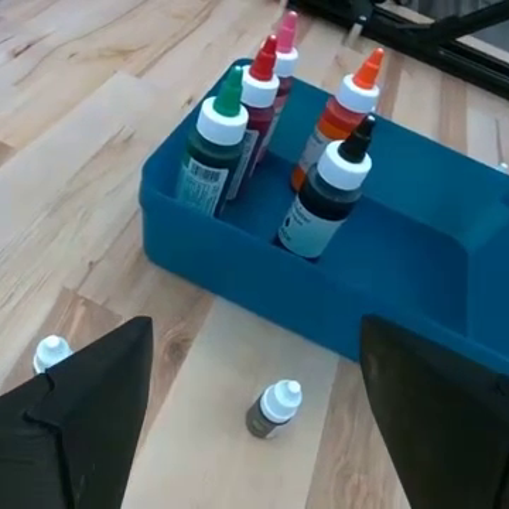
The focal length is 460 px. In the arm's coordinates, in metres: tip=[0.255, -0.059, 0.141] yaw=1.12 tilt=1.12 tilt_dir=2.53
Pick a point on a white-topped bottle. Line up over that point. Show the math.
White-topped bottle: at (269, 414)
Going straight down, the gripper lands at: (145, 505)
Gap right in the picture ≈ 0.055 m
Gap up in the picture ≈ 0.039 m
Picture right, in the arm's axes = (cos(yaw), sin(yaw)) = (cos(1.12), sin(1.12)) = (0.436, 0.900)
Picture up, in the arm's axes = (-sin(yaw), cos(yaw)) = (-0.900, 0.436)
Move = gap right × picture right + gap up × picture up = 0.055 × (0.436, 0.900) + 0.039 × (-0.900, 0.436) = (-0.011, 0.067) m
New position = tip + move = (0.255, -0.059) + (-0.011, 0.067) = (0.244, 0.008) m
Length of the move = √((-0.011)² + 0.067²) = 0.068 m
Lined up already (within 0.02 m)? 0.068 ≥ 0.02, so no
